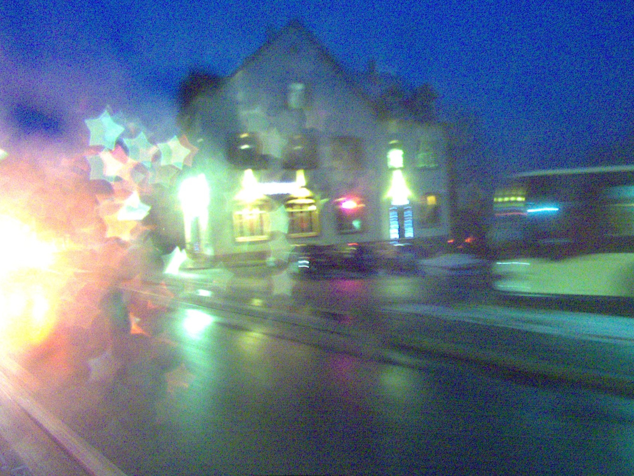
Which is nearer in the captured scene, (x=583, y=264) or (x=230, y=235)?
(x=583, y=264)

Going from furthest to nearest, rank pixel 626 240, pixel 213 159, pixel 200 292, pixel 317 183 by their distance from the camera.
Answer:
pixel 317 183 > pixel 213 159 > pixel 200 292 > pixel 626 240

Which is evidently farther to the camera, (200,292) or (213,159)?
(213,159)

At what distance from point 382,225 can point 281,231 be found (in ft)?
24.9

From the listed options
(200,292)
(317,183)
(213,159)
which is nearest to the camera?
(200,292)

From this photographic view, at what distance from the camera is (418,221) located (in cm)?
3004

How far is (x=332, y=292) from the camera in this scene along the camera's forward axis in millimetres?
10490

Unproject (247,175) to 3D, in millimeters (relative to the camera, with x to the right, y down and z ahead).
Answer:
(-4253, -3730, 23920)

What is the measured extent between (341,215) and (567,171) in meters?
18.5

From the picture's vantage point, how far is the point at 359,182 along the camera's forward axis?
27351 millimetres

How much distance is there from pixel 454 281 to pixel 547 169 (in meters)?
7.02

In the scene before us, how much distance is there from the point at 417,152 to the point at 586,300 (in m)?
23.1

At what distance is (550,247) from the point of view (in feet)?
28.8

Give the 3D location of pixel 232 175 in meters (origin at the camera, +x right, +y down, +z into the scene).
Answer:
(-5.09, -3.61, 23.52)

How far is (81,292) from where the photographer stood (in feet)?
35.9

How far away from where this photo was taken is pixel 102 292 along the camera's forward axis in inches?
418

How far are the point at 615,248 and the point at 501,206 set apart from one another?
7.58 feet

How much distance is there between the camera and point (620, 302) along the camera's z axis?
8367 millimetres

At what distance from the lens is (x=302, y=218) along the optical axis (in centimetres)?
2569

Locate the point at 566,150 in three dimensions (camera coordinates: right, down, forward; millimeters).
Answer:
(5374, -1846, 8770)

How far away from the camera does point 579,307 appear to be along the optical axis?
8.62 meters

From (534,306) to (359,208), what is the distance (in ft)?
64.8
